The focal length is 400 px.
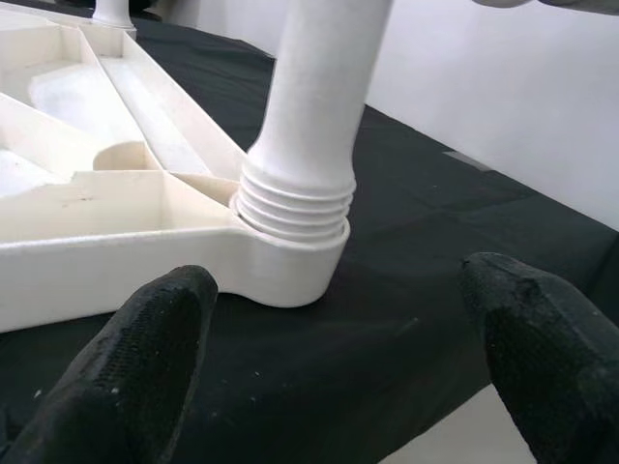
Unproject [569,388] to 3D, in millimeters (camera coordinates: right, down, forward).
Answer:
(41, 25, 62)

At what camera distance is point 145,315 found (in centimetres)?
7.1

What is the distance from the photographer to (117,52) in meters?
0.532

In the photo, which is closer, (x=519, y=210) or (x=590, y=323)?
(x=590, y=323)

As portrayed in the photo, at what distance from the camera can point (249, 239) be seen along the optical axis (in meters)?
0.194

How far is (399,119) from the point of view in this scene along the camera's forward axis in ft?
2.078

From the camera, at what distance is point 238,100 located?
0.527m

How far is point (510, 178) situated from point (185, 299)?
52.1cm

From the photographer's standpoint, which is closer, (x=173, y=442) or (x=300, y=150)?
(x=173, y=442)

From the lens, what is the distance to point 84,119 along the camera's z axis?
1.068ft

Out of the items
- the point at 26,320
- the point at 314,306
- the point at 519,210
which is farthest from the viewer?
the point at 519,210

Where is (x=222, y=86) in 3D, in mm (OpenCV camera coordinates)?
(-130, -210, 561)

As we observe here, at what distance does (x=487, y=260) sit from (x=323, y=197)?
10.4 cm

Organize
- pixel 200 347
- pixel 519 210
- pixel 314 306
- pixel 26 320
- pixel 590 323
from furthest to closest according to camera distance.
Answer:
pixel 519 210 > pixel 314 306 > pixel 26 320 > pixel 200 347 > pixel 590 323

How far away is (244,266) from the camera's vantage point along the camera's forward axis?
0.664 feet

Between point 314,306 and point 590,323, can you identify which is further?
point 314,306

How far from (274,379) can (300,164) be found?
0.102 m

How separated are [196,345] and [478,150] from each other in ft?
1.761

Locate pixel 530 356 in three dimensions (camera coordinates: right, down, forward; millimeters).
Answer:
(40, 22, 71)

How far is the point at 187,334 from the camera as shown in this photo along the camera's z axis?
81mm

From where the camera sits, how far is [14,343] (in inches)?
6.21

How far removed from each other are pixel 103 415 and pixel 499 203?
18.25 inches

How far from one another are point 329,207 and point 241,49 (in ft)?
2.614
